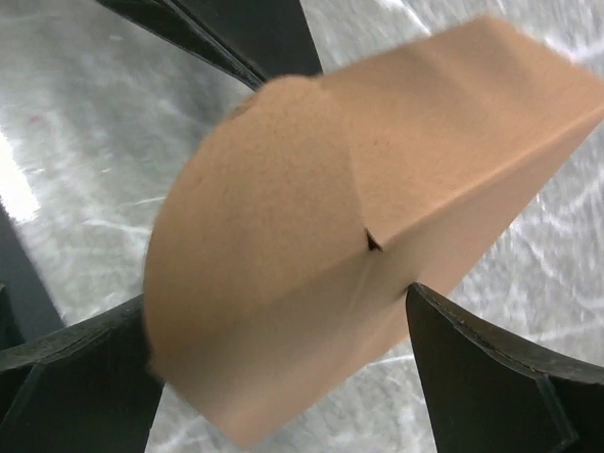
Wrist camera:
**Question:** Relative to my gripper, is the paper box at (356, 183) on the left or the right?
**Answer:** Looks like right.

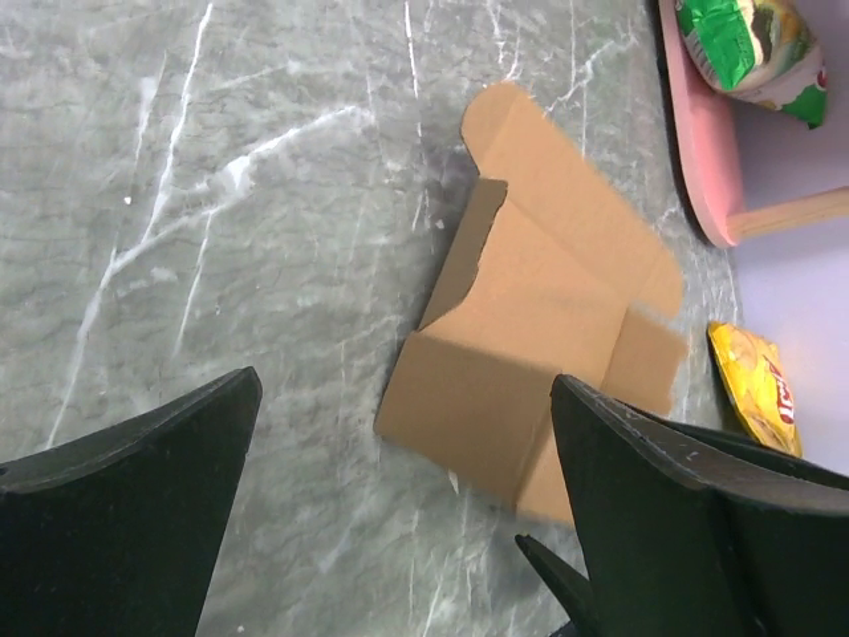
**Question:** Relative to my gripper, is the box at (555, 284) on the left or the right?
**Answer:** Looks like right.

